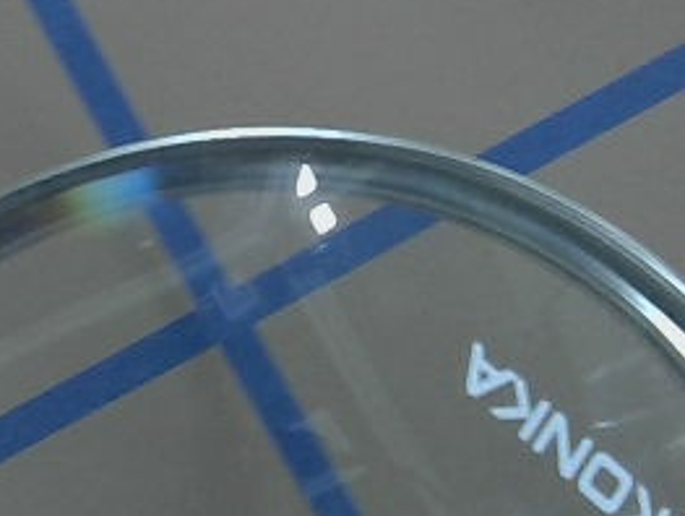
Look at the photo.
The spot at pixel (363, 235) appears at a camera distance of 292 millimetres.
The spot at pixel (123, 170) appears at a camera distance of 214 millimetres.
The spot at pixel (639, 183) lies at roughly 305 millimetres from the camera.
